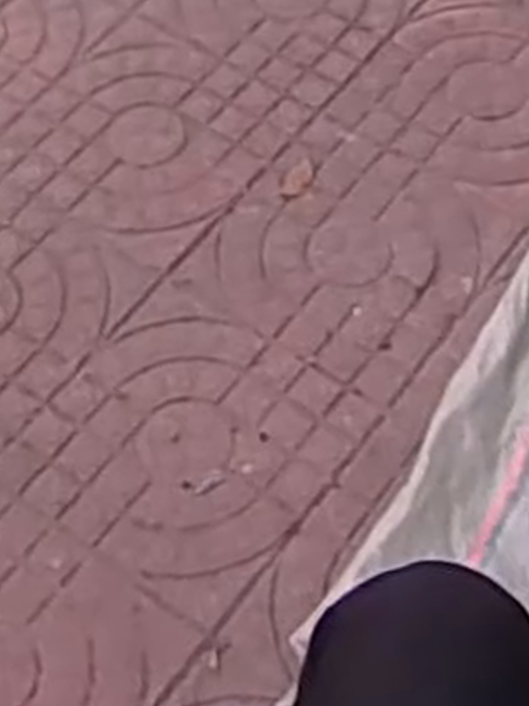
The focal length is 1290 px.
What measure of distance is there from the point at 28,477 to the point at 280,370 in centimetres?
24.0

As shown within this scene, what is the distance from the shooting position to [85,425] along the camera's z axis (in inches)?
44.86

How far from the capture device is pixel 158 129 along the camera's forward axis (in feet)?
4.288

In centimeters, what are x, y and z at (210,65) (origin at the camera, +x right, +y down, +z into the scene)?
(-5.7, -30.6, 136.0)

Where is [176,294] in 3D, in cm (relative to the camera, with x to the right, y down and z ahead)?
(-8.3, -5.6, 120.7)

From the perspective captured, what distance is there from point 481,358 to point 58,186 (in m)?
0.452

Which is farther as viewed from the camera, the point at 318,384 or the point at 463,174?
the point at 463,174

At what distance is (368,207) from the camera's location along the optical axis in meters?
1.259

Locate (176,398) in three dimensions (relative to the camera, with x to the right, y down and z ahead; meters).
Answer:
(-0.079, 0.040, 1.150)

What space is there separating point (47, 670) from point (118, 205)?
1.507 ft

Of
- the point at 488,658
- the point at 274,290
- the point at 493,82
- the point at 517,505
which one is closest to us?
the point at 488,658

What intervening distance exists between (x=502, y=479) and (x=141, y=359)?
0.339 m

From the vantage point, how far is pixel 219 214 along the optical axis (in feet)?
4.110

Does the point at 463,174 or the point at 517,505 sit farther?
the point at 463,174

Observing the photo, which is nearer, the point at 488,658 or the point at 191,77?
the point at 488,658

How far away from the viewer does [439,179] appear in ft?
4.186

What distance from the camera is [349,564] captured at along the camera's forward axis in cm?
105.9

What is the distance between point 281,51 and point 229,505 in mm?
524

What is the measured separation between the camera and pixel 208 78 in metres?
1.345

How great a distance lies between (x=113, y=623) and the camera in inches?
41.29

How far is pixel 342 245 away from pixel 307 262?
0.040 metres

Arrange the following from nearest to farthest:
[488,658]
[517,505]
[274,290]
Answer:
[488,658], [517,505], [274,290]

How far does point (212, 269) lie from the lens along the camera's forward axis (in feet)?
4.004
